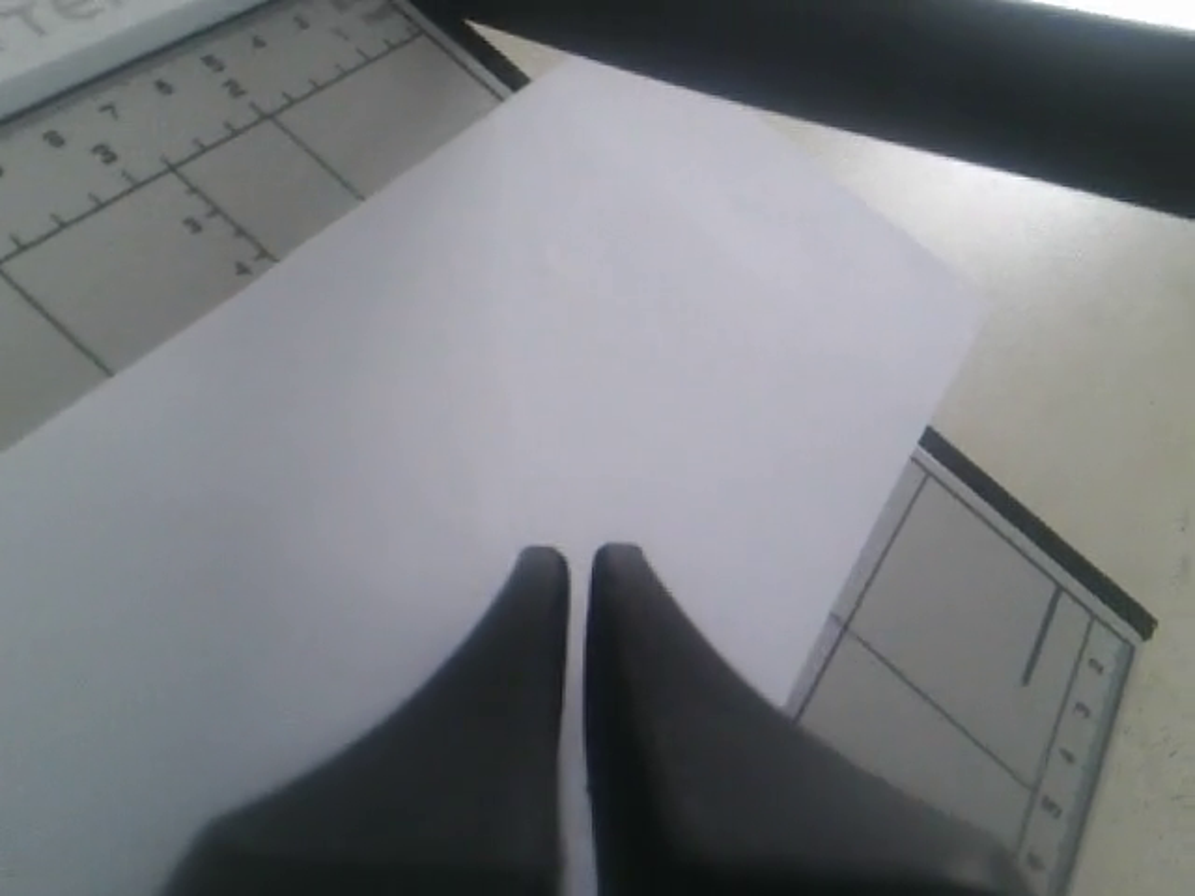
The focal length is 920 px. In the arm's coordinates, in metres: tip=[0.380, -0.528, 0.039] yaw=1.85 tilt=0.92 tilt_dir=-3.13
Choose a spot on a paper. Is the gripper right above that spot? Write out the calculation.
Paper: at (611, 322)
Spot straight below the gripper: (565, 681)
Gap right in the picture ≈ 0.008 m
Gap up in the picture ≈ 0.066 m
Picture right, in the arm's axes = (cos(yaw), sin(yaw)) = (cos(1.85), sin(1.85)) = (-0.276, 0.961)
Picture up, in the arm's axes = (-sin(yaw), cos(yaw)) = (-0.961, -0.276)
Move = gap right · picture right + gap up · picture up = 0.008 · (-0.276, 0.961) + 0.066 · (-0.961, -0.276) = (-0.066, -0.011) m
Goal = tip + move = (0.380, -0.528) + (-0.066, -0.011) = (0.314, -0.539) m
Distance to move = √((-0.066)² + (-0.011)²) = 0.067 m
Lined up (within 0.02 m)? 0.067 ≥ 0.02, so no
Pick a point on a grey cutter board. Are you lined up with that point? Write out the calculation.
Grey cutter board: at (163, 182)
Spot straight below the gripper: (565, 681)
Gap right in the picture ≈ -0.071 m
Gap up in the picture ≈ 0.075 m
Picture right, in the arm's axes = (cos(yaw), sin(yaw)) = (cos(1.85), sin(1.85)) = (-0.276, 0.961)
Picture up, in the arm's axes = (-sin(yaw), cos(yaw)) = (-0.961, -0.276)
Move = gap right · picture right + gap up · picture up = -0.071 · (-0.276, 0.961) + 0.075 · (-0.961, -0.276) = (-0.052, -0.089) m
Goal = tip + move = (0.380, -0.528) + (-0.052, -0.089) = (0.328, -0.617) m
Distance to move = √((-0.052)² + (-0.089)²) = 0.103 m
Lined up (within 0.02 m)? 0.103 ≥ 0.02, so no
